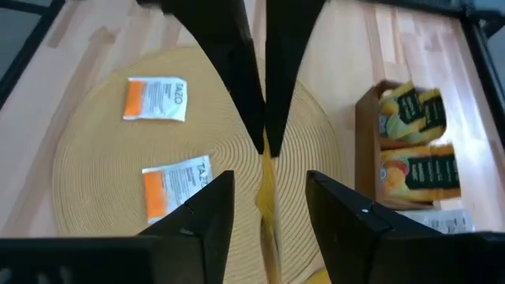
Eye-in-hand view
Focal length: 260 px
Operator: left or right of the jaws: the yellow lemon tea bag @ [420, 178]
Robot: Hmm, right.
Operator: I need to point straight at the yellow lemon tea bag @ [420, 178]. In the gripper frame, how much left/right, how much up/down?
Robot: Shift 18.8 centimeters to the right and 9.0 centimeters down.
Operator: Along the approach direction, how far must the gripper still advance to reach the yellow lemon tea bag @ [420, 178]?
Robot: Looks like 16.9 centimeters.
